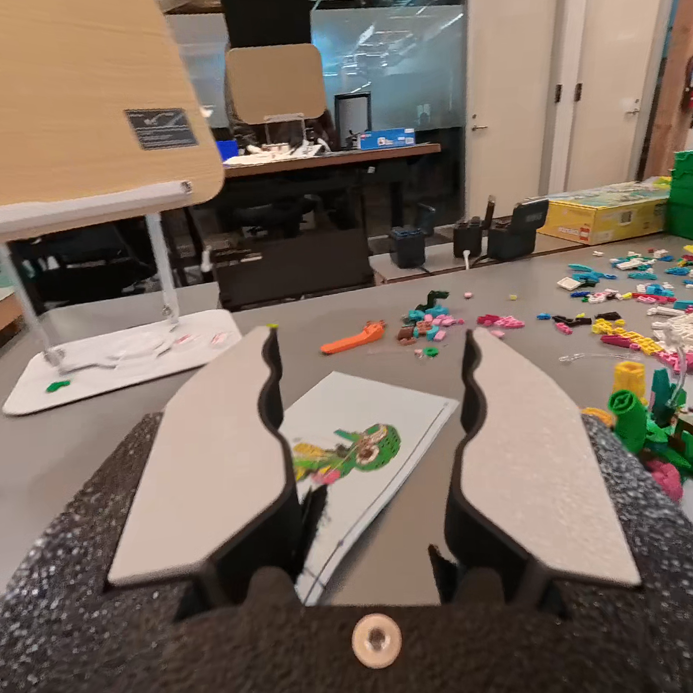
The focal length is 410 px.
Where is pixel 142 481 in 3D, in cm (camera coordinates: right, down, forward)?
(-3.7, 2.5, 7.6)

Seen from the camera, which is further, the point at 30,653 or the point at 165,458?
the point at 165,458

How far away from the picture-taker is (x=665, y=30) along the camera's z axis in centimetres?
402.9

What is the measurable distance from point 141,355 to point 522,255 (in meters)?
0.577

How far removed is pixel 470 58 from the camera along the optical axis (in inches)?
144.21

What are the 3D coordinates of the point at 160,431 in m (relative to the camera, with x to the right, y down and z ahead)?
(-0.038, 0.018, 0.087)

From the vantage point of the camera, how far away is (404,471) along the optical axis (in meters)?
0.261

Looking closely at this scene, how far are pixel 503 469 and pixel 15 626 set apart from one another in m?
0.077

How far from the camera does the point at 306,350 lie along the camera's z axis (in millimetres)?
445

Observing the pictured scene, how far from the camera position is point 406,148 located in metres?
1.716

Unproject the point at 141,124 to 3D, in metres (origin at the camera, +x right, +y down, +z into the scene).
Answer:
(-0.214, -0.233, 0.451)

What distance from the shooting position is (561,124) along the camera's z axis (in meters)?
4.090

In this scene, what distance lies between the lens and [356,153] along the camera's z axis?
169.6cm

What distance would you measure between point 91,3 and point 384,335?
438 millimetres

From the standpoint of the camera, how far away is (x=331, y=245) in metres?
0.697

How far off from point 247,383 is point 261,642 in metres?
0.060

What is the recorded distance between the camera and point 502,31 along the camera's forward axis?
12.195ft

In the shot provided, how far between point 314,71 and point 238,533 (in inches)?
71.95

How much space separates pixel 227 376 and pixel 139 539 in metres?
0.044

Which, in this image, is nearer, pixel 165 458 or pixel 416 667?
pixel 416 667
